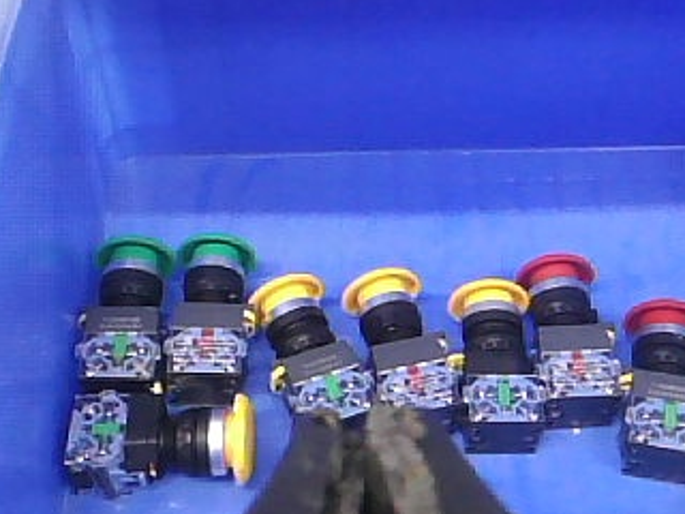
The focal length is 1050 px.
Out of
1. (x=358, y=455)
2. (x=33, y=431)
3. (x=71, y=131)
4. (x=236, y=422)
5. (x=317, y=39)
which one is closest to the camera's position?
(x=358, y=455)

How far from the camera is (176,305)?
1.647ft

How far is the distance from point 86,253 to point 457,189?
19.8 centimetres

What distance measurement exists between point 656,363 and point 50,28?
30.3cm

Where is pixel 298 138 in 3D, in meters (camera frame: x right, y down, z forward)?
(-0.024, -0.065, 0.571)

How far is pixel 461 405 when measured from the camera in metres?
0.454

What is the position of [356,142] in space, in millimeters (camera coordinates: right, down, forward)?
(8, -63, 576)

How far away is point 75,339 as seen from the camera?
1.547ft

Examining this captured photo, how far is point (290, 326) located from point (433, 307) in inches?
3.17

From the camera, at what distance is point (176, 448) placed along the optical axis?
1.437 ft

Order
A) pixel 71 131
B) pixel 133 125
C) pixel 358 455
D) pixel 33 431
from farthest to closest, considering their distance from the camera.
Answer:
pixel 133 125 → pixel 71 131 → pixel 33 431 → pixel 358 455

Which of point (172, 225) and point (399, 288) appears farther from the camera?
point (172, 225)

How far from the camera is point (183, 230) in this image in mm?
545

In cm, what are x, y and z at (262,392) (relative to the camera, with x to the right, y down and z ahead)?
(-3.6, 6.1, 47.6)

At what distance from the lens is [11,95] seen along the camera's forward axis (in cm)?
39.8

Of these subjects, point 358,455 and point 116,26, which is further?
point 116,26

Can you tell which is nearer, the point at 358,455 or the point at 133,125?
the point at 358,455

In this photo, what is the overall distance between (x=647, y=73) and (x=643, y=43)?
0.071 ft

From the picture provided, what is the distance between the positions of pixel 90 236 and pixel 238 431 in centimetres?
13.7

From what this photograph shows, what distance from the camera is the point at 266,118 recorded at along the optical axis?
559mm

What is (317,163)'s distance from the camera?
1.890 ft

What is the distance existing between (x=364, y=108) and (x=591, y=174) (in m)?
0.131

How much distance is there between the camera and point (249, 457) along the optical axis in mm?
439
